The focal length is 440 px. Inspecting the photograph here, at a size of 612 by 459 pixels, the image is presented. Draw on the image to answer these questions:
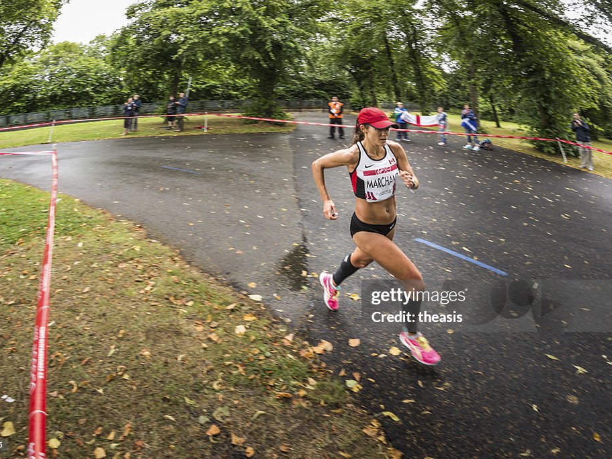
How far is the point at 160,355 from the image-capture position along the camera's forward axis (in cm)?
436

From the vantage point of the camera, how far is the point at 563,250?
7.65m

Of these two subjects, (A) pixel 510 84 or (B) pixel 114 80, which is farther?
(B) pixel 114 80

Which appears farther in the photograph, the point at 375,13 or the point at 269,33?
the point at 375,13

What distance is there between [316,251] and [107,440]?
4.20 metres

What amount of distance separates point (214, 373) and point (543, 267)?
5391mm

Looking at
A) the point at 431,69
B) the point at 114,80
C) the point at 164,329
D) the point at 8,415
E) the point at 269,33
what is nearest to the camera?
the point at 8,415

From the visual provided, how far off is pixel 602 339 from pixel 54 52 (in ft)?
133

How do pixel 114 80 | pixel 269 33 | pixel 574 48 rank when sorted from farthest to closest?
pixel 114 80 → pixel 574 48 → pixel 269 33

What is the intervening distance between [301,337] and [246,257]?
2.12 m

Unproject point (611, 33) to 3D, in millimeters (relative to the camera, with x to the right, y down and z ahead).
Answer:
(11004, -7043, 16041)

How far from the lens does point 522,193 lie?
37.2 ft

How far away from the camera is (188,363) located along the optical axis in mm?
4286

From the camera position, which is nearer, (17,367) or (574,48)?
(17,367)

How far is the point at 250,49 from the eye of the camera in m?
19.3

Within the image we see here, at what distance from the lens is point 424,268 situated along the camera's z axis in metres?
6.59

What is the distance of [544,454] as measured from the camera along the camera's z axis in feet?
11.5

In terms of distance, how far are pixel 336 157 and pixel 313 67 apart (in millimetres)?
19829

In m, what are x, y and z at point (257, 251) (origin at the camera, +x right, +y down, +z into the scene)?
(-0.76, 0.35, 6.85)

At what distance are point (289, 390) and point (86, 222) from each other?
532 centimetres

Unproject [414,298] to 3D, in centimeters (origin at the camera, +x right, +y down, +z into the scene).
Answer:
(109, 69, 440)

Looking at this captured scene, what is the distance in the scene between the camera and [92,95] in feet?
107

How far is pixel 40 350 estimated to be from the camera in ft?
10.4
